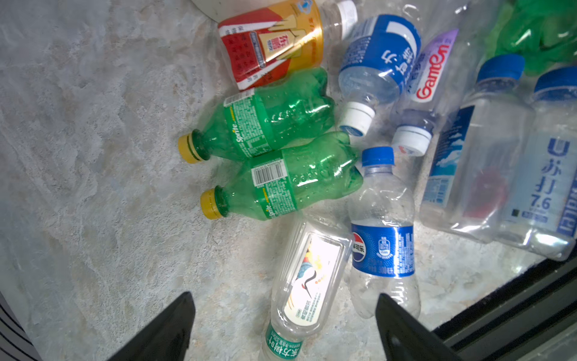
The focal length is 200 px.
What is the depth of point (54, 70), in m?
0.257
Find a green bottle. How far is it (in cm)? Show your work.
Position in the image: (293, 177)
Edge pixels: (202, 209), (357, 157)
Size in the image = sqrt((357 - 202)^2 + (209 - 157)^2) = 163 px
Actual size: about 15.8 cm
Depth = focal length * actual size / size in the image = 200 * 15.8 / 163 = 19.4 cm
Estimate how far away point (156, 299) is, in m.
0.257
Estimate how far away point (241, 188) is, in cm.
19.1
